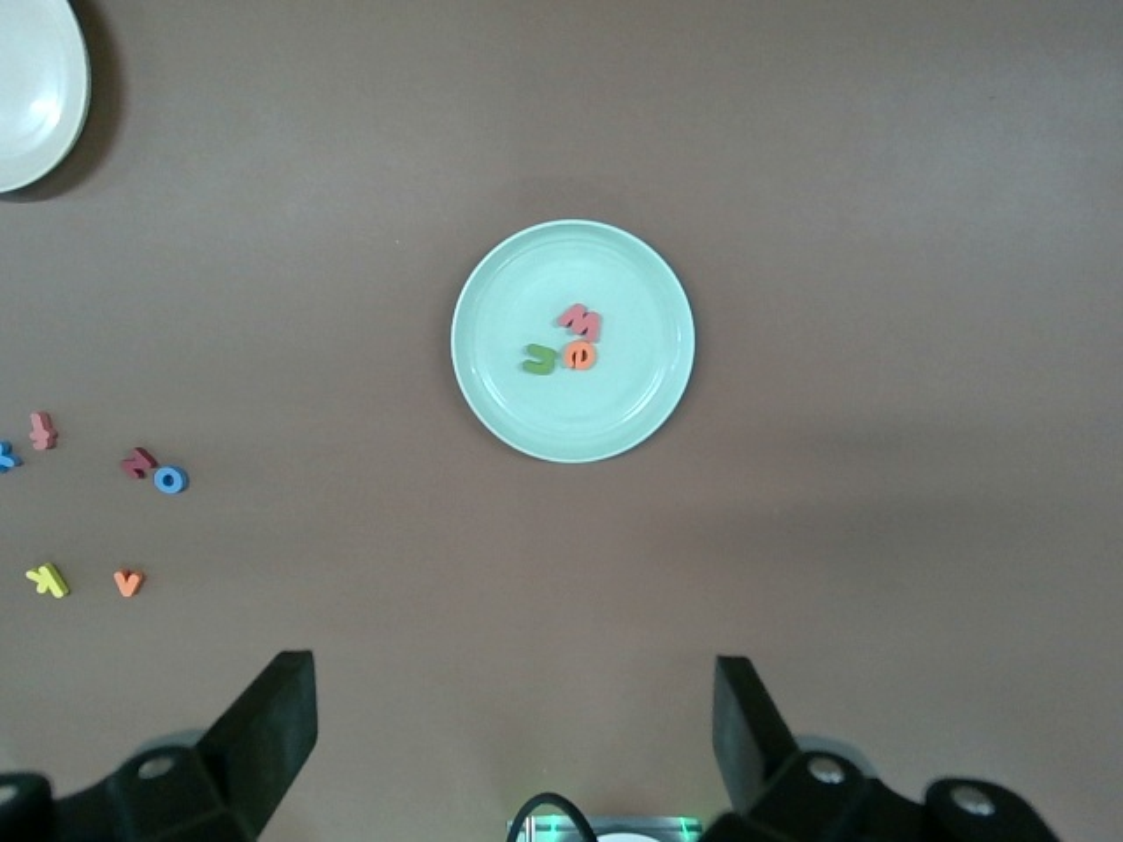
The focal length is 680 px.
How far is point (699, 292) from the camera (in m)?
0.570
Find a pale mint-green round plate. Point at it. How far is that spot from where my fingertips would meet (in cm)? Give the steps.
Where the fingertips would meet: at (521, 670), depth ≈ 16.4 cm
Pale mint-green round plate: at (567, 413), depth ≈ 58.8 cm
Forward = object depth − fingertip depth = 58.8 − 16.4 = 42.4 cm
Right of the fingertips ≈ 1.2 cm
Down from the fingertips ≈ -6.9 cm
Distance = √(forward² + right² + down²) = √(42.4² + 1.2² + (-6.9)²) = 43.0 cm
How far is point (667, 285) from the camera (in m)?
0.551
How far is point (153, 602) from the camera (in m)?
0.641
